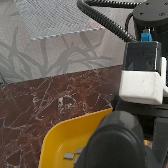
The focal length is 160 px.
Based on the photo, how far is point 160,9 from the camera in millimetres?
183

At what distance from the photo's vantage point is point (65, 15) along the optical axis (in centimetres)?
65.8

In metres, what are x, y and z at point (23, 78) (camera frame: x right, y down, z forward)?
(-0.306, -0.036, 0.918)

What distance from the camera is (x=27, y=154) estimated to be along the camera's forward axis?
0.51 meters

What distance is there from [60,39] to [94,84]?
0.28 metres

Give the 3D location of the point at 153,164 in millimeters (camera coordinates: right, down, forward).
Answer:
(34, 36, 74)

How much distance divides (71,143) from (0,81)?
58.7 cm

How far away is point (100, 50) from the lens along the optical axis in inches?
31.69

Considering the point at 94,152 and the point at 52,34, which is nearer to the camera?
the point at 94,152

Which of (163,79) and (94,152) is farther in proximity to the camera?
(163,79)

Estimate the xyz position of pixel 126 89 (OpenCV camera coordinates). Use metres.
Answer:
(0.034, 0.004, 0.121)

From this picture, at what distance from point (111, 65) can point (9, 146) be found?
541 mm

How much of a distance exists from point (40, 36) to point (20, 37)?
17.9cm

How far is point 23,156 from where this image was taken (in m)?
0.51

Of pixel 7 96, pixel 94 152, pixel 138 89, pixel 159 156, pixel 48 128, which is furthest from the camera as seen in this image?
pixel 7 96

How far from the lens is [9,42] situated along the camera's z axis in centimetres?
81.1

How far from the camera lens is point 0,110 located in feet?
2.29

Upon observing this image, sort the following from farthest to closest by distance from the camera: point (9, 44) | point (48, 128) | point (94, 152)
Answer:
1. point (9, 44)
2. point (48, 128)
3. point (94, 152)

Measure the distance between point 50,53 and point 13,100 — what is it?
0.26 meters

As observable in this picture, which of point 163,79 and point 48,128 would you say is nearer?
point 163,79

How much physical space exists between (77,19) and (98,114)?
0.40 metres

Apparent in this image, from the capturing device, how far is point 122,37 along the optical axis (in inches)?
6.09

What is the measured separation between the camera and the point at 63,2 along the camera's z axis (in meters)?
0.64
